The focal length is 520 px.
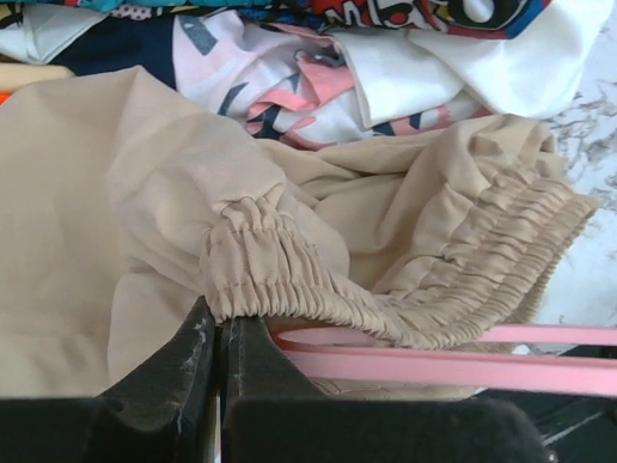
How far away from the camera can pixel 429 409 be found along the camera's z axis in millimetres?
34

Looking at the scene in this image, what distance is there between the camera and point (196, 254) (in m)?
0.150

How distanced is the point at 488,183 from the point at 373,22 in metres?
0.133

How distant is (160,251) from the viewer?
0.159 metres

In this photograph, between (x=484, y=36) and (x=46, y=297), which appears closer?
(x=46, y=297)

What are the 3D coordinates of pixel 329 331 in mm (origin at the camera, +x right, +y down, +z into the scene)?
(5, 28, 145)

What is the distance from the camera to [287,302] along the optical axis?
13.1 cm

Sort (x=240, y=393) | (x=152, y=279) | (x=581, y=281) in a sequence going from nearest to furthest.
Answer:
(x=240, y=393) → (x=152, y=279) → (x=581, y=281)

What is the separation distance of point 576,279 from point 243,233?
16.51 inches

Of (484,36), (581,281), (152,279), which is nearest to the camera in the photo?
(152,279)

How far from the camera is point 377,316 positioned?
15.1cm

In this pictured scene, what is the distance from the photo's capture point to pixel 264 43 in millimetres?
307

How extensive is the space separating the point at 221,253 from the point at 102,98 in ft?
0.468

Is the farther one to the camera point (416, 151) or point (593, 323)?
point (593, 323)

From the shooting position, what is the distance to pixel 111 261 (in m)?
0.216

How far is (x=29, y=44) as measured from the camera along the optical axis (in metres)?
0.288

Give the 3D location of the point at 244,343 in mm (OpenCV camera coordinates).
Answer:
(-13, 22, 101)

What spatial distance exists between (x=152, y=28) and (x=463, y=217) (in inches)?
7.86

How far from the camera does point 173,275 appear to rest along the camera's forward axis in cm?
16.1

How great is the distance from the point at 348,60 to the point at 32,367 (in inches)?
10.00

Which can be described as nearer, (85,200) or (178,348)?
(178,348)

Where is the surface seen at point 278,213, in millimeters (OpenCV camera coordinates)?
(-9, -5, 153)

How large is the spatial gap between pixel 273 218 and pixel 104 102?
136 millimetres
